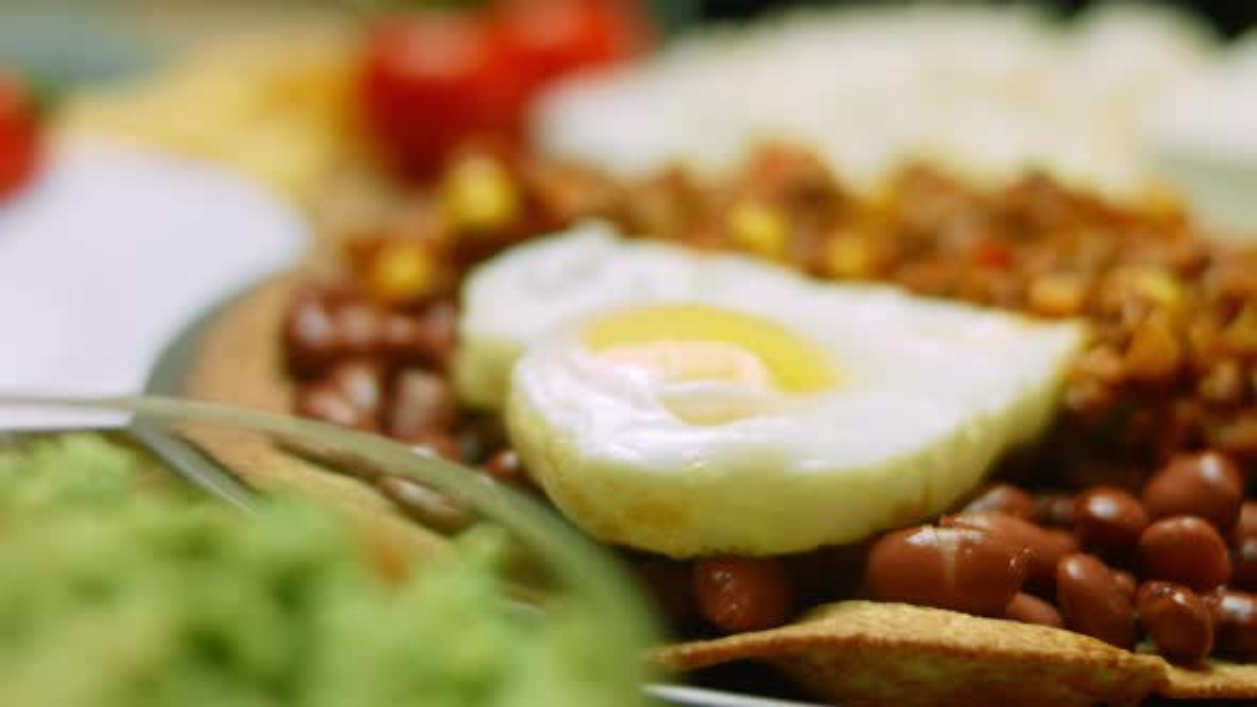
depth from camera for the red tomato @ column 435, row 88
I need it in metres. 0.566 m
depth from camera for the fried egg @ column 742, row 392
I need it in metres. 0.269 m
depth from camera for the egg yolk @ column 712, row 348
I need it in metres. 0.275 m
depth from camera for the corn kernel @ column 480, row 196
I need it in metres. 0.349 m
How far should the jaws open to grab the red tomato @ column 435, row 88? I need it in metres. 0.045 m
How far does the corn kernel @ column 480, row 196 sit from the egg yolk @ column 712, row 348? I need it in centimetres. 8.5 cm
